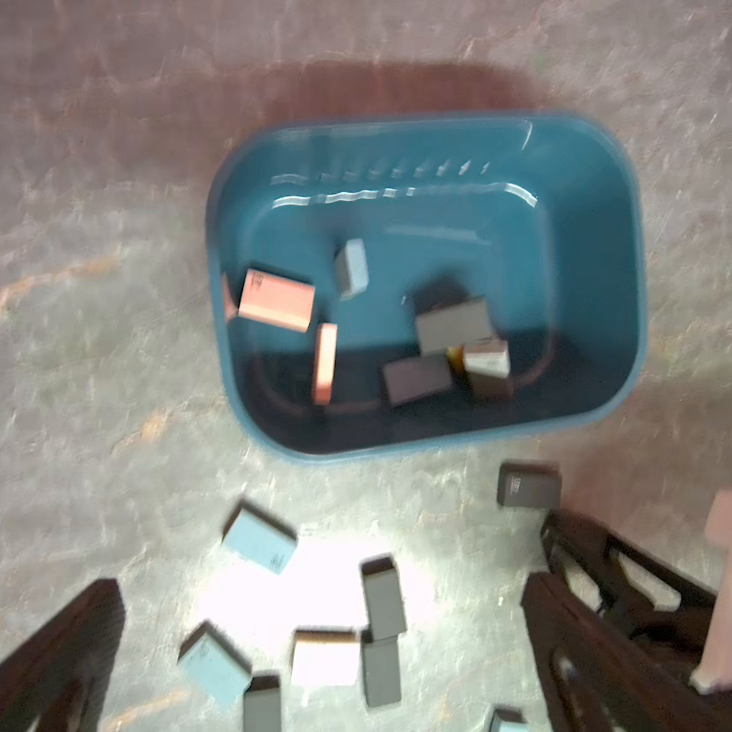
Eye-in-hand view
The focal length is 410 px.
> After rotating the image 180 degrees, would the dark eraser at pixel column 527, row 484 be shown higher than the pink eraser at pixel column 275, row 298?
yes
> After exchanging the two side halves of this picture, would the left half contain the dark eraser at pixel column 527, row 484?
yes
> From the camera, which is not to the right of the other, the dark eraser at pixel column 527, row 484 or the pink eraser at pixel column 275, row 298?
the pink eraser
